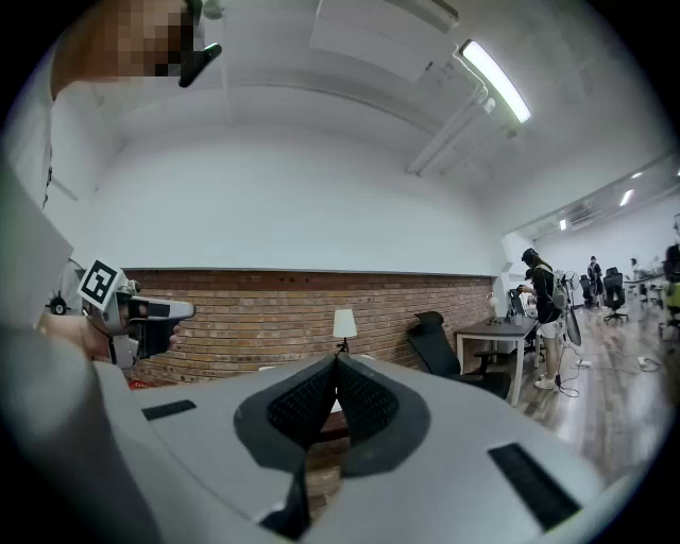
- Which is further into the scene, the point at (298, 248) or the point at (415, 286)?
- the point at (415, 286)
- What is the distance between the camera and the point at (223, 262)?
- 95.7 centimeters
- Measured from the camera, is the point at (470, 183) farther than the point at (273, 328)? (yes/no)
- yes
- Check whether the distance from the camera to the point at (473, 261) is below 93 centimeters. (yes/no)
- no
